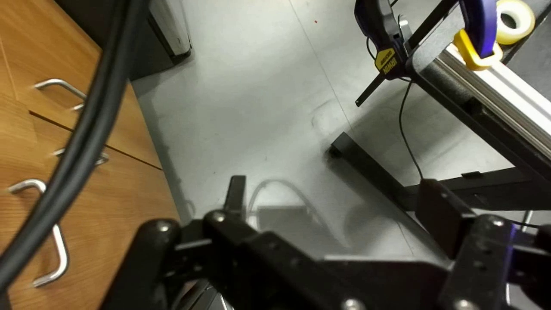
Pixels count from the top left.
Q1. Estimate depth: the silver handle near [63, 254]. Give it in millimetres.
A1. 301 millimetres, roughly.

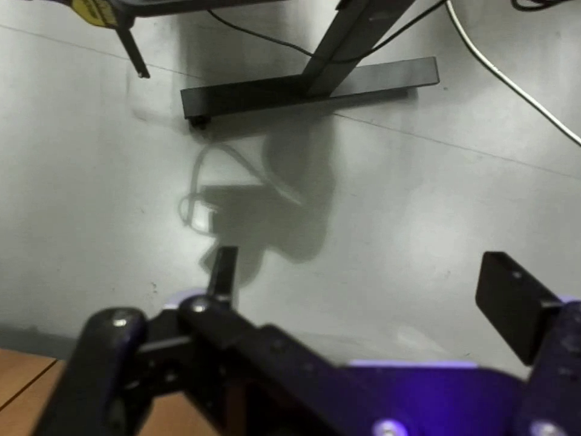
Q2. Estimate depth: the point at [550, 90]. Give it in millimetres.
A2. 1180 millimetres, roughly.

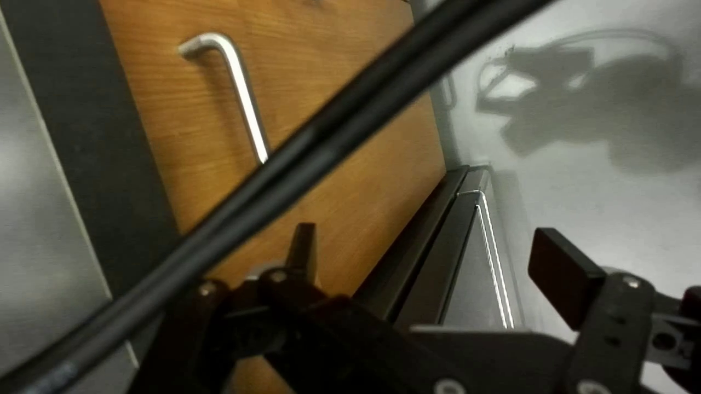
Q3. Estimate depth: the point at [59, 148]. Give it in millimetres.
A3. 136 millimetres, roughly.

